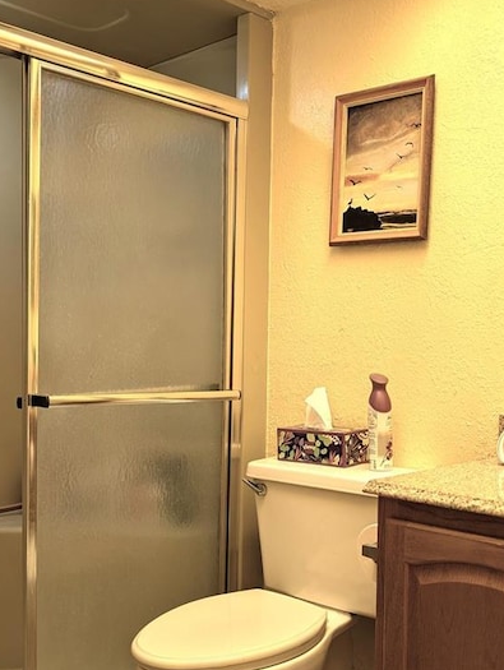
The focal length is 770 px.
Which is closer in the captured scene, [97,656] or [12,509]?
[97,656]

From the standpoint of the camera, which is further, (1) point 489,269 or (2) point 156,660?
(1) point 489,269

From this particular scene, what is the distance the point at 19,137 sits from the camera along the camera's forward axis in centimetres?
296

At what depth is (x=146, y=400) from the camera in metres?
2.15

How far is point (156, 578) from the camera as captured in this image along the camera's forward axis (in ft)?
7.18

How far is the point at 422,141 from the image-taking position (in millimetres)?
2032

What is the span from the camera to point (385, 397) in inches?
79.0

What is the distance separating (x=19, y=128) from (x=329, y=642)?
2184 mm

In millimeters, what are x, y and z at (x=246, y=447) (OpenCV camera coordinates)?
(-15, 349, 2380)

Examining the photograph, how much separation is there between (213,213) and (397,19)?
743 mm

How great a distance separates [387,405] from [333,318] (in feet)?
1.18

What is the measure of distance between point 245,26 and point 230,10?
6 cm

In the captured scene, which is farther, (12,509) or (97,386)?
(12,509)

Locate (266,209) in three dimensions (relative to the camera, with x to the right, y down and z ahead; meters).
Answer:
(0.05, -0.39, 2.45)

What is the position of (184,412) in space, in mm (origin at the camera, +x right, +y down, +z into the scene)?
(-197, 228, 2254)

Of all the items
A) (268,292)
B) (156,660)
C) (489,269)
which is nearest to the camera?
(156,660)

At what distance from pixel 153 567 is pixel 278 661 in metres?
0.65

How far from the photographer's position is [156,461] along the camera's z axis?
86.3 inches

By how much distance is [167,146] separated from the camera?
224cm

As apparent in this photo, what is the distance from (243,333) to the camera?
238cm

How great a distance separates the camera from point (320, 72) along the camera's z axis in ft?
7.64

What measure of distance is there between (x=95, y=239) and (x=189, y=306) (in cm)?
37

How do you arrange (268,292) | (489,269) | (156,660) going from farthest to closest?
(268,292)
(489,269)
(156,660)
